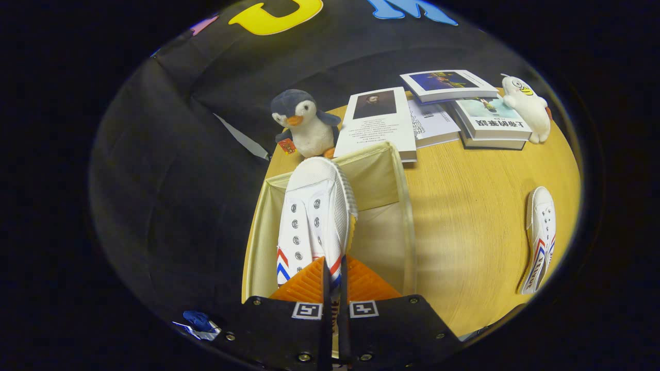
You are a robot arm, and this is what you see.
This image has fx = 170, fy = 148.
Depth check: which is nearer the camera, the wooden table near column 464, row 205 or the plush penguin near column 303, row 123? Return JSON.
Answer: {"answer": "wooden table"}
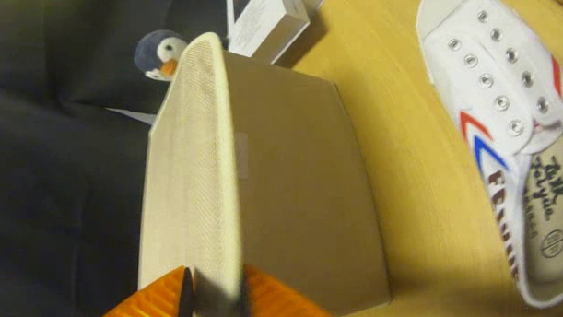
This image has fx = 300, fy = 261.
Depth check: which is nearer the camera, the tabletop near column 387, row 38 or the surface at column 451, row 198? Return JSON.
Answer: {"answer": "surface at column 451, row 198"}
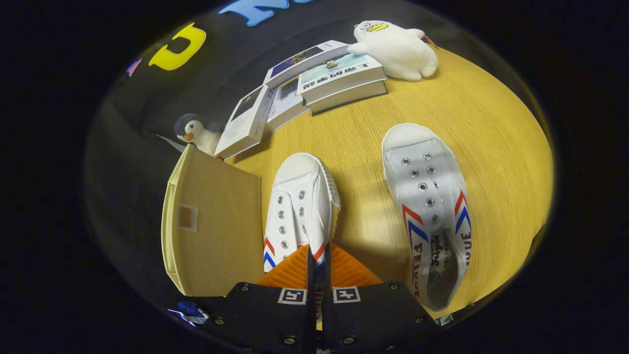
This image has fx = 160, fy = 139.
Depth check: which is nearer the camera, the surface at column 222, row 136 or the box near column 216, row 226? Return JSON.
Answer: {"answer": "box near column 216, row 226"}
